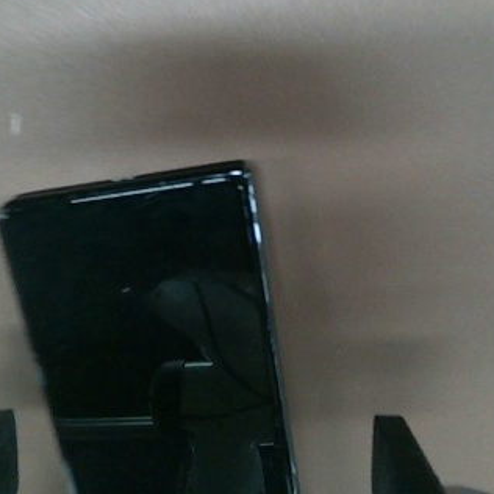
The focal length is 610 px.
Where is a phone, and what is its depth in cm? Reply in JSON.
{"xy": [139, 272], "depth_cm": 17.2}
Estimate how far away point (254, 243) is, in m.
0.17
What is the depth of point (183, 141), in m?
0.17
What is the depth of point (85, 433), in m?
0.19
